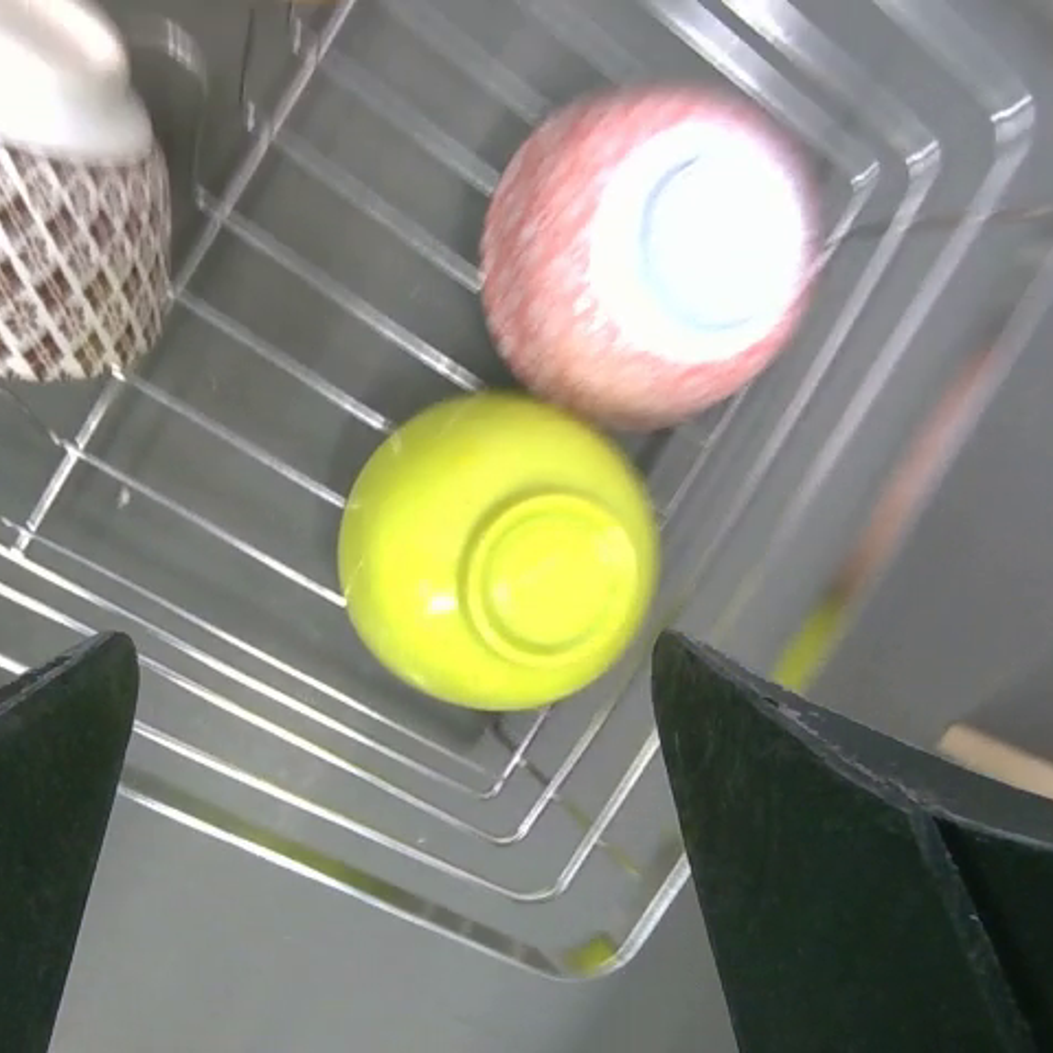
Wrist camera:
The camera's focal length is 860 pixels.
Question: How wide does the hand have to open to take the pink patterned bowl at x=650, y=218?
Answer: 4.1 in.

Question: From this photo, how wide is the lime green bowl at x=499, y=538?
Answer: 4.1 in.

Question: Estimate depth: the pink patterned bowl at x=650, y=218.
Answer: 9.9 in.

